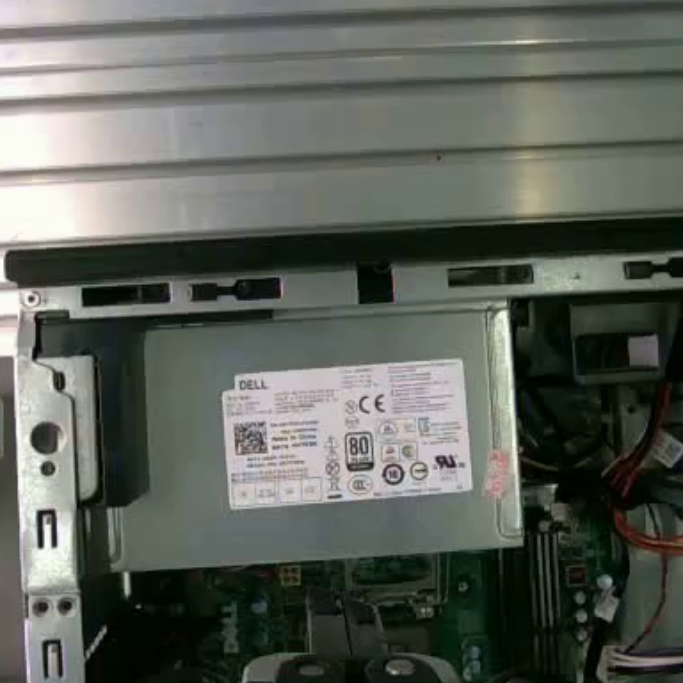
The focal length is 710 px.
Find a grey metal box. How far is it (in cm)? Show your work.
Location: (182, 523)
Edge pixels: (147, 447), (515, 423)
Apparent size = √((515 − 147)² + (447 − 423)²) = 369 px
Physical size ≈ 11.6 cm
Depth = focal length × physical size ÷ apparent size = 710 × 11.6 ÷ 369 = 22.3 cm
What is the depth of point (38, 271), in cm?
20.9
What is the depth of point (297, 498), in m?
0.221
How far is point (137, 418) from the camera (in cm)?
22.0
